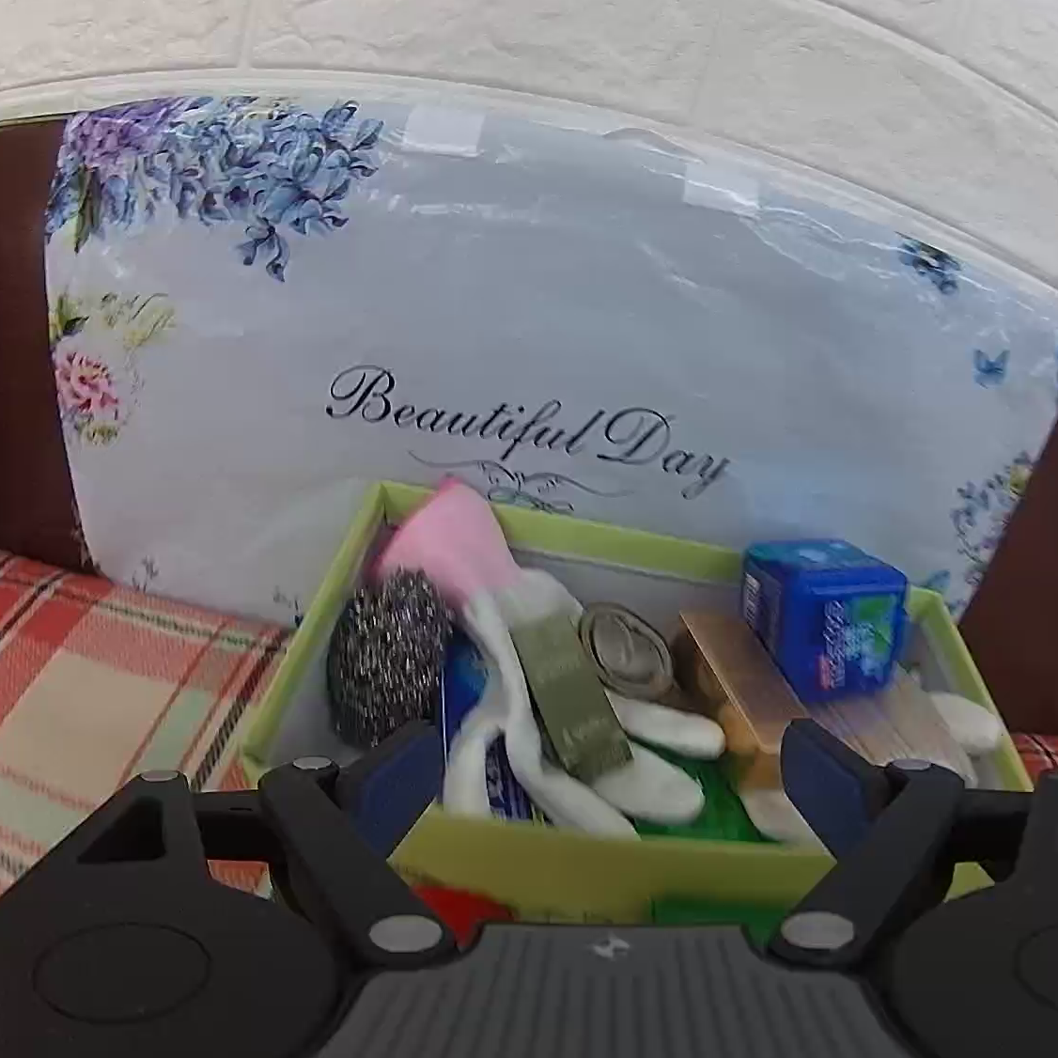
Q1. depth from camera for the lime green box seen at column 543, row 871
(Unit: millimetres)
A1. 188 millimetres

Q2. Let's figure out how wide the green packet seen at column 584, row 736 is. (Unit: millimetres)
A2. 23 millimetres

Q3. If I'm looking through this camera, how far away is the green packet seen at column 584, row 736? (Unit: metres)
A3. 0.217 metres

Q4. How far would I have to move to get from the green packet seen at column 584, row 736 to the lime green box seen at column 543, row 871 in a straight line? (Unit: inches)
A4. 1.8 inches

